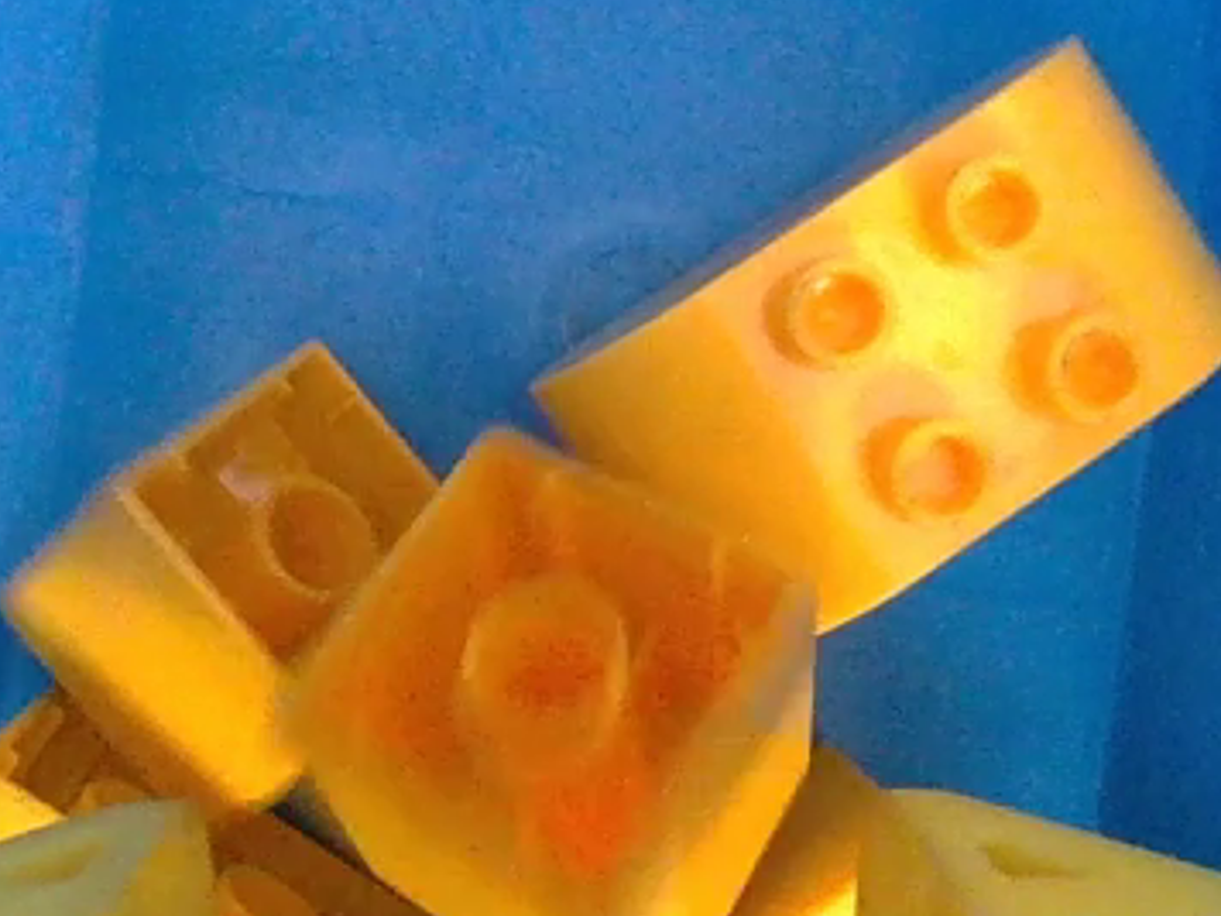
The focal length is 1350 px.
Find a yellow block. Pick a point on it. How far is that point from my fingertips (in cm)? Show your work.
Where the fingertips would meet: pixel (529, 872), depth ≈ 9.3 cm
Yellow block: pixel (955, 327), depth ≈ 11.4 cm
Forward = object depth - fingertip depth = 11.4 - 9.3 = 2.1 cm
Right of the fingertips ≈ 3.6 cm
Down from the fingertips ≈ -3.8 cm
Distance = sqrt(forward^2 + right^2 + down^2) = sqrt(2.1^2 + 3.6^2 + (-3.8)^2) = 5.6 cm
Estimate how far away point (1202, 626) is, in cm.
14.2
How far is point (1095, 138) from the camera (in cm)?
11.5
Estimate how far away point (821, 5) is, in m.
0.15
